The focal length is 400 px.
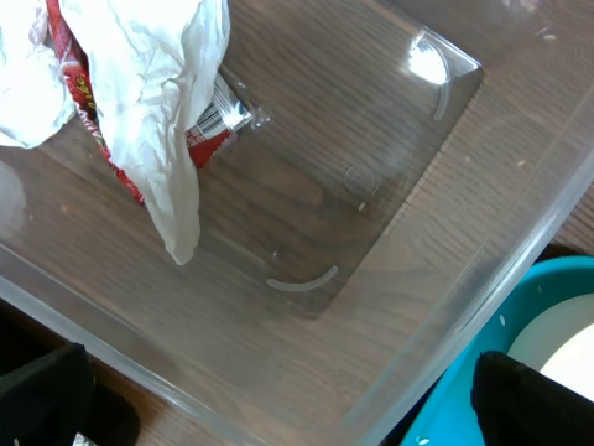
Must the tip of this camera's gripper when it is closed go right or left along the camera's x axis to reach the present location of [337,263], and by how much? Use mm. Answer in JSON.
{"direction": "right", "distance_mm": 25}

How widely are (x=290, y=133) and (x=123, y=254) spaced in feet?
0.37

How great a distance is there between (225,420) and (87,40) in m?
0.21

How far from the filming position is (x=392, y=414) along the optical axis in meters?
0.23

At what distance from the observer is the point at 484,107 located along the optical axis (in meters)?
0.20

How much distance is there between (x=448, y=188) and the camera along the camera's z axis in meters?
0.21

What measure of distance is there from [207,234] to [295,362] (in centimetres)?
8.7

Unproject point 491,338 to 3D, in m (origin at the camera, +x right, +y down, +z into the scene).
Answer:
(0.100, 0.060, 0.209)

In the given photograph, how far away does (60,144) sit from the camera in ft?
0.69

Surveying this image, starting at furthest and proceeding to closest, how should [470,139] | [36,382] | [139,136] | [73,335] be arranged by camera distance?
[73,335] → [470,139] → [139,136] → [36,382]

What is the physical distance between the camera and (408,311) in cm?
21.9

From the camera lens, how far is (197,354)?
0.746ft

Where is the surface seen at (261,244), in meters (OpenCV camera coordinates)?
(-0.019, 0.012, 0.215)

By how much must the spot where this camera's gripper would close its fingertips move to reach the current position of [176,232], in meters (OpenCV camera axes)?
(-0.044, -0.030, 0.064)

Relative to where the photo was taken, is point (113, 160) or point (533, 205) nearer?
point (113, 160)

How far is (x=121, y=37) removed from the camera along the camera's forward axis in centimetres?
16.1

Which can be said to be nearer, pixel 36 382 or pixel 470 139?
pixel 36 382

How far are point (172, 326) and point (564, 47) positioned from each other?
24.7 centimetres

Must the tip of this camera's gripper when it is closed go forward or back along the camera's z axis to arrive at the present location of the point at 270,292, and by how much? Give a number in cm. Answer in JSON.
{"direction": "forward", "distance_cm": 12.5}

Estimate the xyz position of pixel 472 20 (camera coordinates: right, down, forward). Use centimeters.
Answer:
(8.4, -9.8, 19.5)

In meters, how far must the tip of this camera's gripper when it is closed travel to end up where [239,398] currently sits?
0.15

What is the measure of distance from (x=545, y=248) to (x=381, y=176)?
0.09 metres

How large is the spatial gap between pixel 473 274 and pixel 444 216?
1.39 inches

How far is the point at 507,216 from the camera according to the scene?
0.21 m

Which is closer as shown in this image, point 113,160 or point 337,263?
point 113,160

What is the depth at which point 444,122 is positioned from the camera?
0.20 m

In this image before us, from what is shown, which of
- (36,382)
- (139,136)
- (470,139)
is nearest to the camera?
(36,382)
